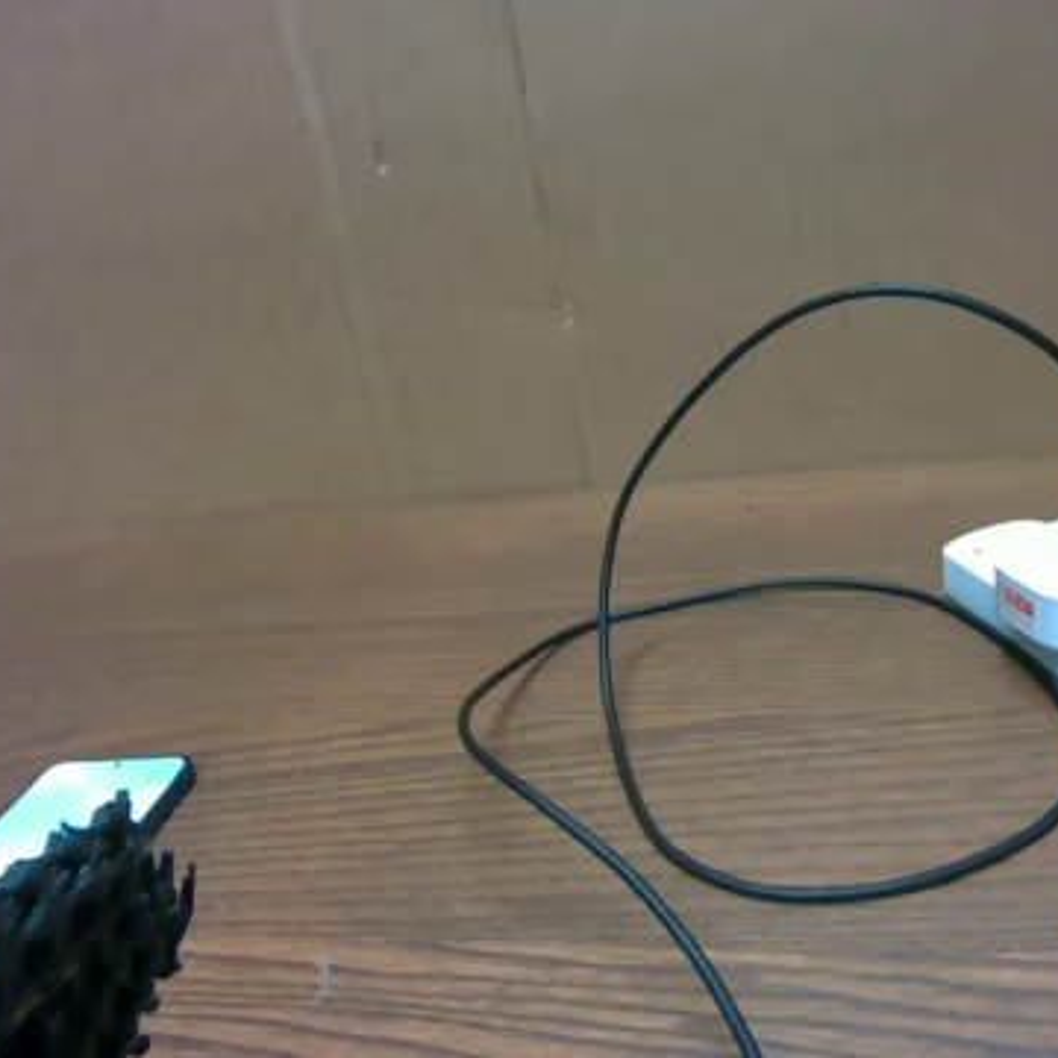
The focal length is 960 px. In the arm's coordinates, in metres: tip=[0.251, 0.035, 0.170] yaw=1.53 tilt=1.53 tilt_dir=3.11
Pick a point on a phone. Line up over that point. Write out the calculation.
Phone: pixel (74, 783)
Spot straight below the gripper: below the image
Error right in the image ≈ -0.290 m
Error up in the image ≈ 0.251 m
Image right, in the arm's axes = (cos(yaw), sin(yaw)) = (cos(1.53), sin(1.53)) = (0.041, 0.999)
Image up, in the arm's axes = (-sin(yaw), cos(yaw)) = (-0.999, 0.041)
Move = error right × image right + error up × image up = -0.290 × (0.041, 0.999) + 0.251 × (-0.999, 0.041) = (-0.263, -0.279) m
Target = tip + move = (0.251, 0.035) + (-0.263, -0.279) = (-0.012, -0.244) m
Length of the move = √((-0.263)² + (-0.279)²) = 0.383 m
Lined up before moving (within 0.02 m)? 0.383 ≥ 0.02, so no
